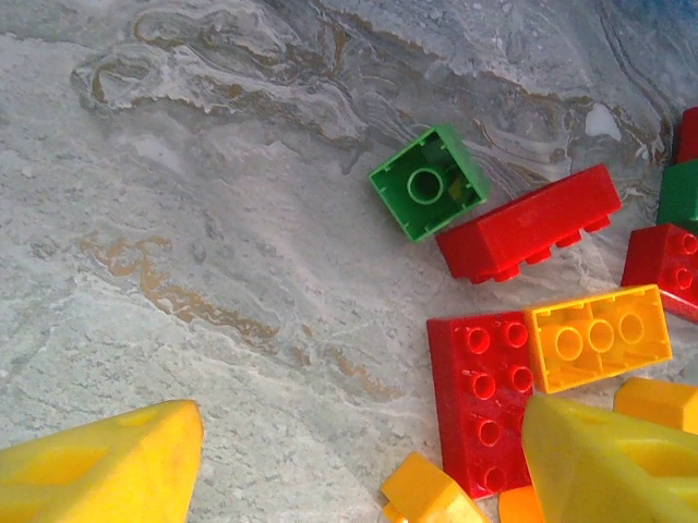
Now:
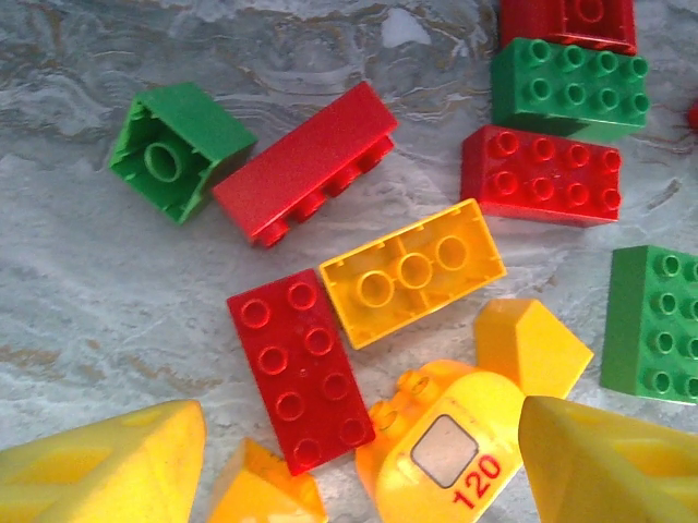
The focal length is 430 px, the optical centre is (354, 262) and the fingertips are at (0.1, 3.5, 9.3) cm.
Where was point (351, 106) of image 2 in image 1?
[591, 182]
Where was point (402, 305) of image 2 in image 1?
[583, 364]
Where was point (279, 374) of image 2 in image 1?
[485, 401]
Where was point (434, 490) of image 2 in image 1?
out of view
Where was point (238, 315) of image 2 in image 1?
[459, 337]
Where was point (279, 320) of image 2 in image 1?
[491, 352]
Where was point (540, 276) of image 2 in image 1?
[673, 366]
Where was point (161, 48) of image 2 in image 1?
[417, 85]
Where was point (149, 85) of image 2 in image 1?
[401, 114]
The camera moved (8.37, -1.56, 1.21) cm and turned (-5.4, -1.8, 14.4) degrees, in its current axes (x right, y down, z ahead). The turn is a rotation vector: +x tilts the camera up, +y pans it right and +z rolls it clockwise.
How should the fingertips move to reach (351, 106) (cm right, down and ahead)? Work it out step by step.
In image 1: (591, 182)
Lens distortion: small
Corrected for the turn = (591, 182) rotated by (5.4, 1.8, -14.4) degrees = (582, 76)
Shift in x = 582 - 351 = 231 px
Pixels from centre = 582 - 354 = 228 px
Depth = (focal length * move right - pixels from centre * move ahead) / shift = (430 * 8.37 - 228 * 1.21) / 231 = (3599.1 - 275.88) / 231 = 3323.22 / 231 = 14.4 cm
Right of the camera = (x - centre x) * depth / focal length = (351 - 354) * 14.4 / 430 = -0.1 cm
Down from the camera = (y - centre y) * depth / focal length = (106 - 262) * 14.4 / 430 = -5.2 cm
From the fingertips = (right, down, depth) - fingertips = (-0.1, -5.2, 14.4) - (0.1, 3.5, 9.3) = (-0.2, -8.7, 5.1) cm
Between the fingers? no
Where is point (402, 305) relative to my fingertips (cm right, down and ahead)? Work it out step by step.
In image 1: (583, 364)
Lens distortion: small
Corrected for the turn = (583, 364) rotated by (5.4, 1.8, -14.4) degrees = (611, 262)
Shift in x = 611 - 402 = 209 px
Pixels from centre = 611 - 354 = 257 px
Depth = (focal length * move right - pixels from centre * move ahead) / shift = (430 * 8.37 - 257 * 1.21) / 209 = (3599.1 - 310.97) / 209 = 3288.13 / 209 = 15.7 cm
Right of the camera = (x - centre x) * depth / focal length = (402 - 354) * 15.7 / 430 = 1.8 cm
Down from the camera = (y - centre y) * depth / focal length = (305 - 262) * 15.7 / 430 = 1.6 cm
From the fingertips = (right, down, depth) - fingertips = (1.8, 1.6, 15.7) - (0.1, 3.5, 9.3) = (1.7, -1.9, 6.4) cm
Between the fingers? no
